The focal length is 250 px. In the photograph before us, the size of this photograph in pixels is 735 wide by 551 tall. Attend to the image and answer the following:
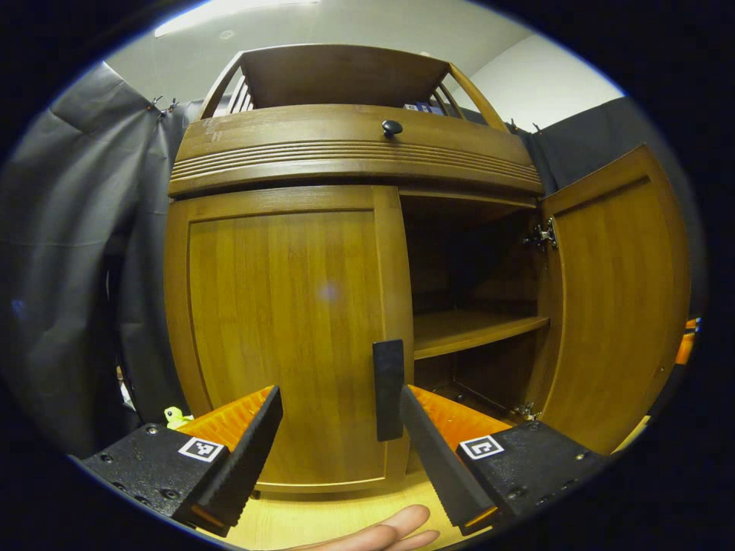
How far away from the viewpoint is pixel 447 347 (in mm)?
263

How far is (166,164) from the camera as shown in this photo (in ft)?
1.502

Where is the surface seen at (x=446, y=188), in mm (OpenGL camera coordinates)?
(100, 121, -275)

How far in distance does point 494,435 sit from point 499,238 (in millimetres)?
444

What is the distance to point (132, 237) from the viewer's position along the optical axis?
385 millimetres

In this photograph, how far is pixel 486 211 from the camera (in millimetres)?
358

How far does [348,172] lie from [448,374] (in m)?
0.601

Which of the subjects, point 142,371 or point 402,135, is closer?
point 402,135

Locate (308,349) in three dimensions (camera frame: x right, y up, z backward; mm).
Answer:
(-55, -80, -218)

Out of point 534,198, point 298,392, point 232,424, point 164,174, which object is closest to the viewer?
point 232,424

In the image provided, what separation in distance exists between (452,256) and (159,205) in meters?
0.780

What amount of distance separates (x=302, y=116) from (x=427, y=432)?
0.351 meters

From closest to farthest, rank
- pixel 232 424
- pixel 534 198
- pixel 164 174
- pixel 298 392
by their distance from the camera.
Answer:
1. pixel 232 424
2. pixel 298 392
3. pixel 534 198
4. pixel 164 174

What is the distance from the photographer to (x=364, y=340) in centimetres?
23.1

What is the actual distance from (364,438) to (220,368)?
184mm

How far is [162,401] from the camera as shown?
37.9cm

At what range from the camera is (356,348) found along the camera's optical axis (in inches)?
8.99

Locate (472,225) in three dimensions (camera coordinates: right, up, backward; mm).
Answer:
(223, 119, -476)

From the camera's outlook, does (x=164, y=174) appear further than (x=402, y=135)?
Yes

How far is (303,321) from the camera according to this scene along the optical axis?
219 mm

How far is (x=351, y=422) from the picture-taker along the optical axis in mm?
223

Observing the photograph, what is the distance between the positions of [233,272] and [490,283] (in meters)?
0.472

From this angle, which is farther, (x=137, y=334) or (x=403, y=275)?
(x=137, y=334)
